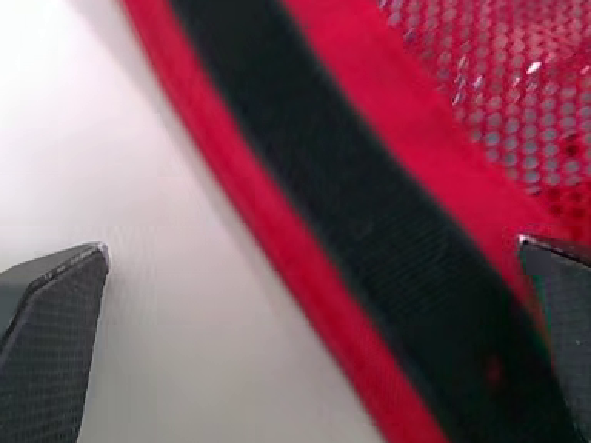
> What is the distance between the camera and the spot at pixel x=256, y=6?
125 millimeters
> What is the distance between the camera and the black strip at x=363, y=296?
104 millimeters
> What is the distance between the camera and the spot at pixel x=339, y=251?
107 millimeters
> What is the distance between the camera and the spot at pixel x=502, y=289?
107 millimeters
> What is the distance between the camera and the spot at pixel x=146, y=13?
121 millimeters
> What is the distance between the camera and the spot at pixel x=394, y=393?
99 millimeters
